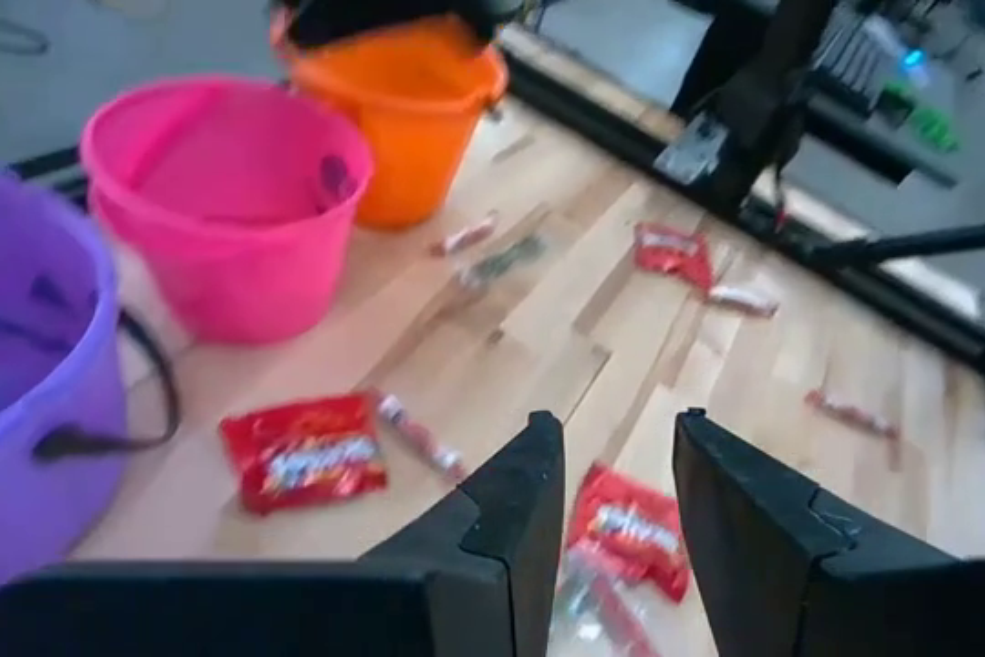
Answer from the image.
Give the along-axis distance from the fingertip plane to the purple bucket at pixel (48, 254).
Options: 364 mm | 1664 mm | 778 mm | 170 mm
170 mm
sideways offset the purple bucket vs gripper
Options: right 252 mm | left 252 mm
left 252 mm
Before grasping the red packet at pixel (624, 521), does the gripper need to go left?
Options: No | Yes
No
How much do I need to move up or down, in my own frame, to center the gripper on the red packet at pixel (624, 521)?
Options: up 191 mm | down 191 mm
down 191 mm
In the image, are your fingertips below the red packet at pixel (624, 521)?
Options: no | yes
no
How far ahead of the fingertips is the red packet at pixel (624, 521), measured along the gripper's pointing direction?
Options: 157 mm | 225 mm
225 mm
